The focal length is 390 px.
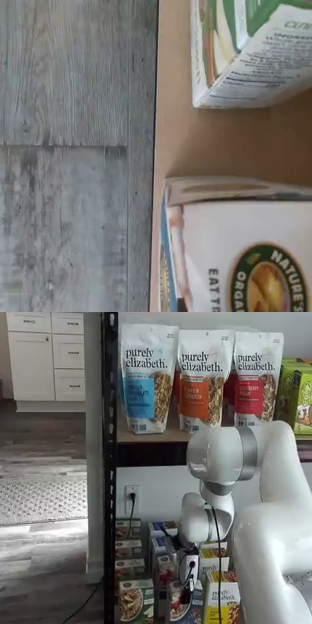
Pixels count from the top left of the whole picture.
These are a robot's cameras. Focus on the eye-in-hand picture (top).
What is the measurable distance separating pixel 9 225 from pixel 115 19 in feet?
0.756

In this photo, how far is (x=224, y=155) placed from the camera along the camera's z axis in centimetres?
31.4

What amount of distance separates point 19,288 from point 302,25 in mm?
360

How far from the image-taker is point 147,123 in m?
0.397

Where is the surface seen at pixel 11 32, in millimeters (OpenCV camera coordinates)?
(-143, -123, 402)

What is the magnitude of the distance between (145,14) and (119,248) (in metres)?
0.237

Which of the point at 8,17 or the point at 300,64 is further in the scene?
the point at 8,17

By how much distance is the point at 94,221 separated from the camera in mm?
392

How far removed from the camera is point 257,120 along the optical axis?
315mm

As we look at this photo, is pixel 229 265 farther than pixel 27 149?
No

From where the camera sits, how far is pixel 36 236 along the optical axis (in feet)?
1.283

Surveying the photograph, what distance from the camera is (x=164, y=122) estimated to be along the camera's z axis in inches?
12.48

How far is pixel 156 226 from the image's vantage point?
0.313m

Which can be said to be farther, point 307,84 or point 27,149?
point 27,149

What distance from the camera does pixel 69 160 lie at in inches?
15.55

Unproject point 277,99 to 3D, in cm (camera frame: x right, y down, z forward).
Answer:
(8.6, -4.0, 27.5)

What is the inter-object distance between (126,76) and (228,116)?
131 mm

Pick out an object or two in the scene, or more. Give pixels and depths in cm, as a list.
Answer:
- tan shelf board [233,142]: 31.4 cm
